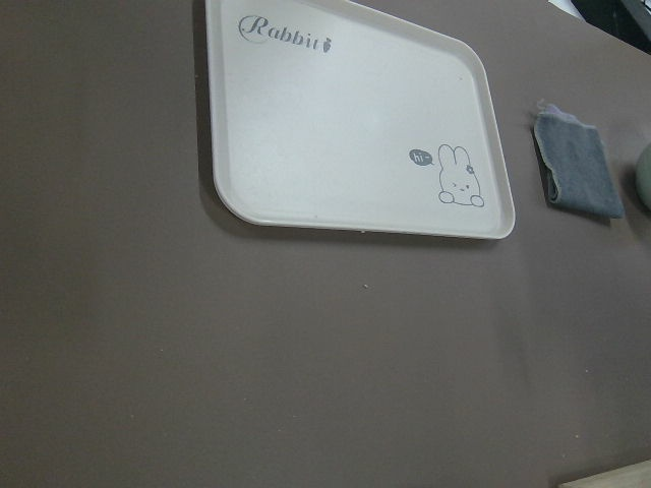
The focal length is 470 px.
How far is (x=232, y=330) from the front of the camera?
306mm

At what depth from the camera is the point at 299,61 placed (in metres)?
0.39

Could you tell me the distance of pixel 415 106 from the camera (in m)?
0.45

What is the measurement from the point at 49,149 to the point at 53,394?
5.42 inches

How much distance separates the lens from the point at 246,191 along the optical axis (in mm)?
332

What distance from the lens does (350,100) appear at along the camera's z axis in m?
0.41

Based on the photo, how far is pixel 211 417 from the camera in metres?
0.29

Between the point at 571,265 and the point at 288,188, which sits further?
the point at 571,265

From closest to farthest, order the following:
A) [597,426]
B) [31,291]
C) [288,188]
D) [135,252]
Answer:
[31,291] → [135,252] → [288,188] → [597,426]

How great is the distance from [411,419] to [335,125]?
0.791ft

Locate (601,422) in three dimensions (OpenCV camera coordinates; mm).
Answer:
(284, 181, 486)

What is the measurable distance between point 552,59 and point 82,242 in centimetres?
59.6

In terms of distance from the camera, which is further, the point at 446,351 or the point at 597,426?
the point at 597,426

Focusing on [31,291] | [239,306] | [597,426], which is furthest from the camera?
[597,426]

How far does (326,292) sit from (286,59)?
18.9 centimetres

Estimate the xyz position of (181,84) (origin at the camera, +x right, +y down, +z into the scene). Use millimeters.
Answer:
(-99, -112, 326)

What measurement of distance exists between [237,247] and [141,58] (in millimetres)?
141

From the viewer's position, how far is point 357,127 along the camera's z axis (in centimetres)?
40.2

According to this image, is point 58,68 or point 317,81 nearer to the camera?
point 58,68

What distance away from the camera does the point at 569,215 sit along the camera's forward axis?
21.46 inches

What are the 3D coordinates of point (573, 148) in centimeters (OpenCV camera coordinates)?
(29.8, -11.8, 56.9)

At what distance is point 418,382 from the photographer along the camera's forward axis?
1.232 feet

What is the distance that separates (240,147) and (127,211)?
0.09 meters
